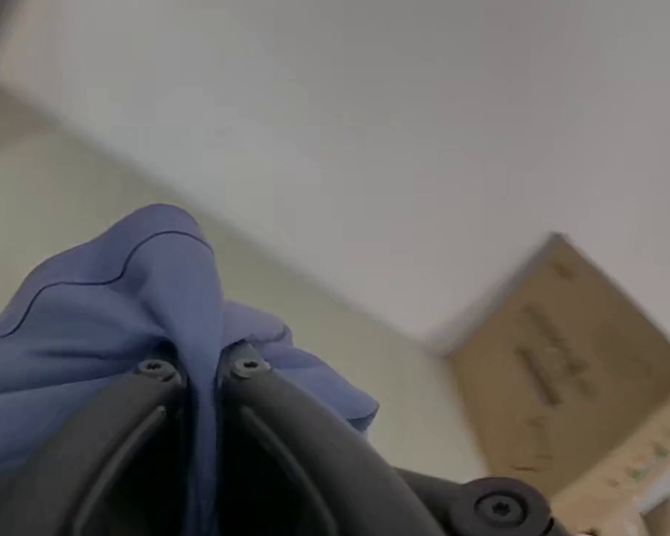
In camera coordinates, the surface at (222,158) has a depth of 34.6 inches.
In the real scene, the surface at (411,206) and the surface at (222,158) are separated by 18.7 inches, point to point.
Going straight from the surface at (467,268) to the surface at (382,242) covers 11.1 inches.
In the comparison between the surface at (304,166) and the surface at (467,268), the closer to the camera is the surface at (304,166).
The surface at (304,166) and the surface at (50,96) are 24.3 inches apart.
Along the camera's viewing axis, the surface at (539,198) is 43.7 inches out.
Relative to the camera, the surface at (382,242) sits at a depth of 42.1 inches.
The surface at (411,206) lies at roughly 40.7 inches from the camera.
